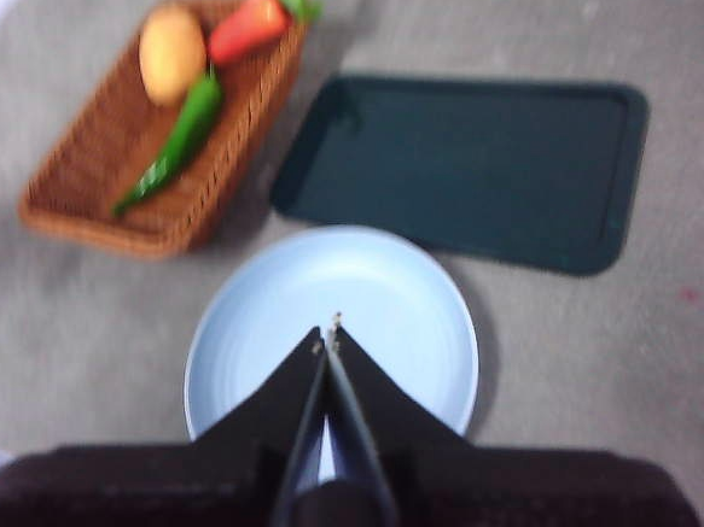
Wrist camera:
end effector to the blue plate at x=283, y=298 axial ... 0.257m
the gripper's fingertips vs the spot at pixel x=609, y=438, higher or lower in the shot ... Higher
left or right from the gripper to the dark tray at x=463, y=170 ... Right
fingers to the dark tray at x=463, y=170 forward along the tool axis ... 0.293m
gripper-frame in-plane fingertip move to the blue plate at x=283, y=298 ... Left: 0.033m and down: 0.124m
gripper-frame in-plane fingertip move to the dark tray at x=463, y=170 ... Right: 0.105m and down: 0.032m
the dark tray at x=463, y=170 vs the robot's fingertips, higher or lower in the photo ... Higher
